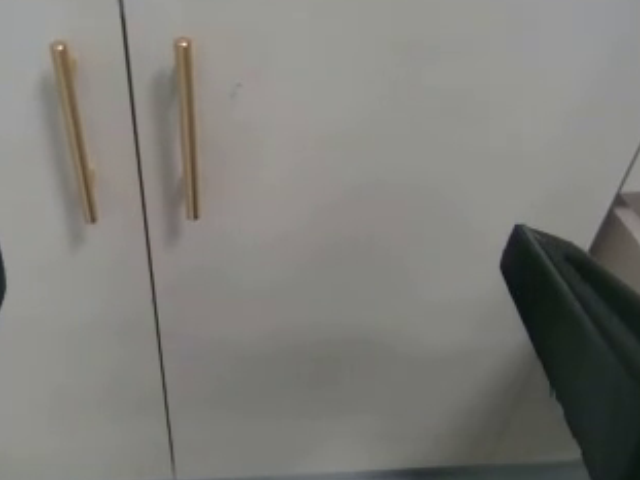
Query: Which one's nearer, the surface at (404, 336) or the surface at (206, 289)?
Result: The surface at (206, 289).
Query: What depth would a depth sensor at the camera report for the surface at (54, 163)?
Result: 47.2 cm.
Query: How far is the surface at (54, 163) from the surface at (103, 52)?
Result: 9.7 cm.
